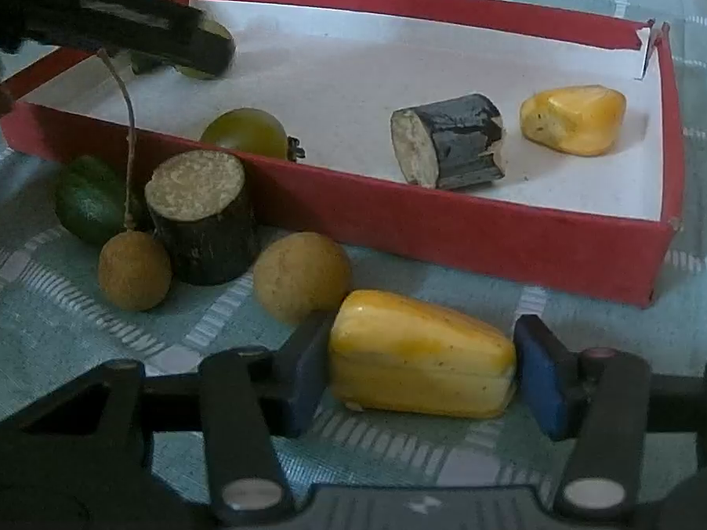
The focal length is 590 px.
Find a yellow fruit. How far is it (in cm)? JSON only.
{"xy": [578, 120], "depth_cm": 24.3}
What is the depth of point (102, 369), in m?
0.08
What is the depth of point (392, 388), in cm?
12.9
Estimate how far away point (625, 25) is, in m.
0.31
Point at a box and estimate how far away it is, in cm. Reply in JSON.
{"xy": [324, 57], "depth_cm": 33.5}
